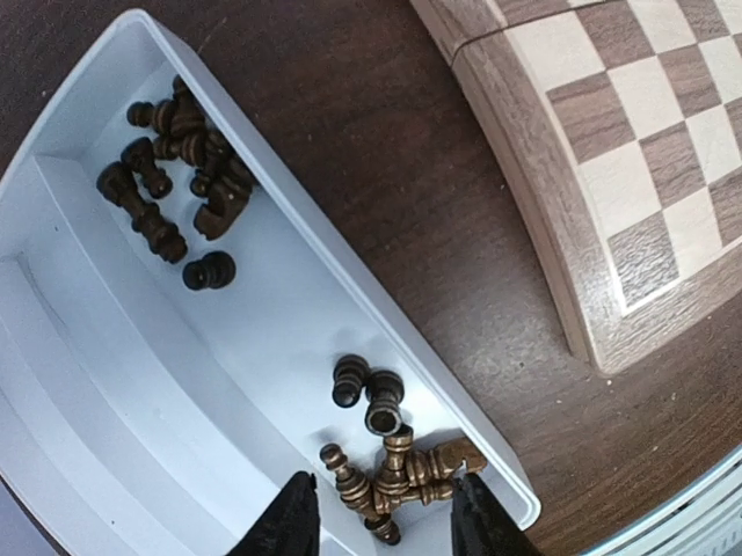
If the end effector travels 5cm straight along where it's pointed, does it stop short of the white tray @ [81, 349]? Yes.
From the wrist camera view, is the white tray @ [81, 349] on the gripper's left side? Yes.
